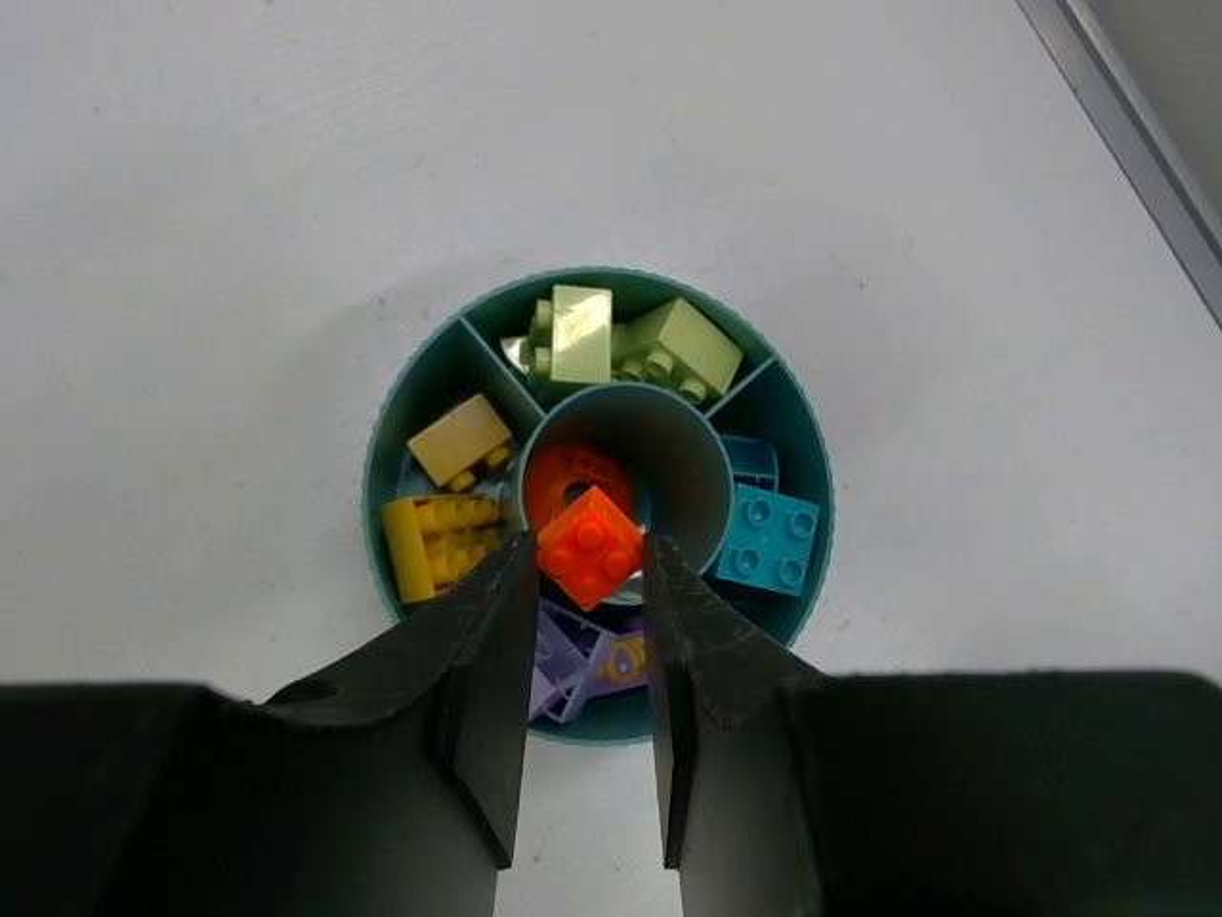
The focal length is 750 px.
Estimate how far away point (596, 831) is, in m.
0.31
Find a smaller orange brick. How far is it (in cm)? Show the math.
Pixel: (592, 545)
Opposite edges: (557, 582), (624, 516)
Size in the image = √((624 − 557)² + (582 − 516)²) = 94 px
True size ≈ 1.8 cm
Depth = focal length × true size ÷ size in the image = 750 × 1.8 ÷ 94 = 14.4 cm
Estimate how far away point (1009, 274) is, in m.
0.38
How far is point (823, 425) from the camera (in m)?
0.35
